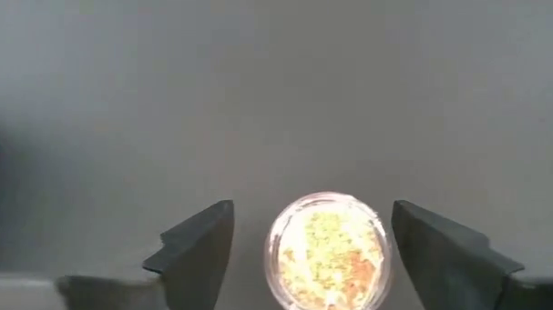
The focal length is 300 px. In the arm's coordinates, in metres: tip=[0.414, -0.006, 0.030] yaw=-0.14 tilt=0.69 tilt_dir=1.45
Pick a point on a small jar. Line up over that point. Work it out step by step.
Small jar: pixel (329, 251)
Where the gripper would land: (313, 217)
Error right in the image ≈ 0.003 m
Error up in the image ≈ -0.014 m
Image right, in the arm's axes = (cos(yaw), sin(yaw)) = (cos(-0.14), sin(-0.14)) = (0.990, -0.140)
Image up, in the arm's axes = (-sin(yaw), cos(yaw)) = (0.140, 0.990)
Move = error right × image right + error up × image up = 0.003 × (0.990, -0.140) + (-0.014) × (0.140, 0.990) = (0.001, -0.014) m
Target = tip + move = (0.414, -0.006) + (0.001, -0.014) = (0.415, -0.020) m
Distance to move = √(0.001² + (-0.014)²) = 0.014 m
Lined up before the move (within 0.02 m)? 0.014 < 0.02, so yes
